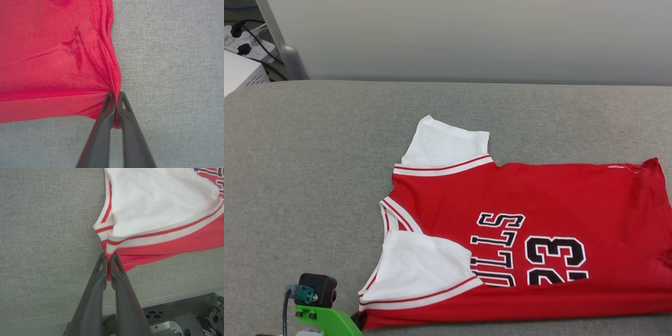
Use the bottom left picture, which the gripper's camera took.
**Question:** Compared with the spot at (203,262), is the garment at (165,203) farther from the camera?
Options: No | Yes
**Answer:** No

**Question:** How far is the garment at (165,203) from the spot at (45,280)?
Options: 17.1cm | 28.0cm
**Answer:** 17.1cm

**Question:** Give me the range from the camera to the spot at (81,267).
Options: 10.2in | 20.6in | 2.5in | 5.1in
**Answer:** 5.1in

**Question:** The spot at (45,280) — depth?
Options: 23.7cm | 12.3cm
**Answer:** 12.3cm

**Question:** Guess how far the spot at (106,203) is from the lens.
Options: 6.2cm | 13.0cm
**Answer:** 13.0cm

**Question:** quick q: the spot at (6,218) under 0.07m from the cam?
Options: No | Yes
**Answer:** No

